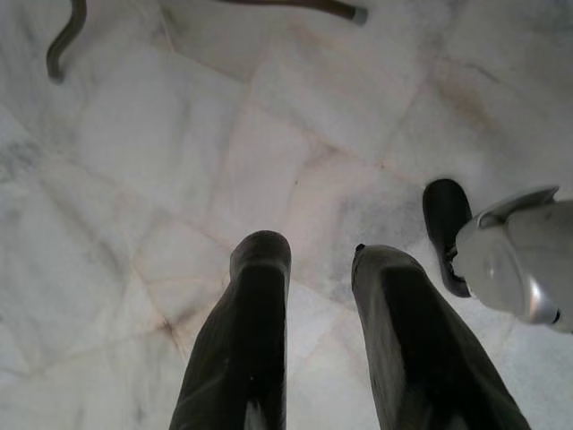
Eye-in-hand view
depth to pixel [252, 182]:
70 centimetres
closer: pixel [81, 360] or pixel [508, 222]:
pixel [508, 222]
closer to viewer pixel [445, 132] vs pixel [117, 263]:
pixel [445, 132]
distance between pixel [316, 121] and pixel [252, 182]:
16 centimetres
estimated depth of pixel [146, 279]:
77 centimetres
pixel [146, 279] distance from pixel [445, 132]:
65 centimetres
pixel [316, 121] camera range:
66 centimetres
